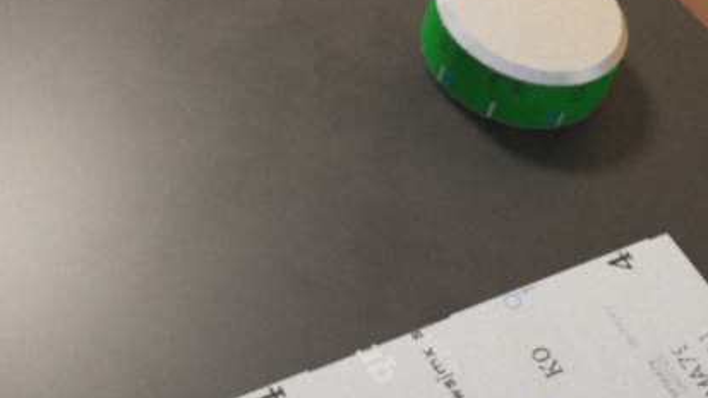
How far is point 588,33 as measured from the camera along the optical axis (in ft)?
2.392

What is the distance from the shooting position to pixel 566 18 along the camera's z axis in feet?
2.403

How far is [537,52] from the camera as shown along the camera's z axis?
2.345ft

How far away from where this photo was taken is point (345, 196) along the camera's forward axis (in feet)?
2.262

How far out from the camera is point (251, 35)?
73.6 centimetres
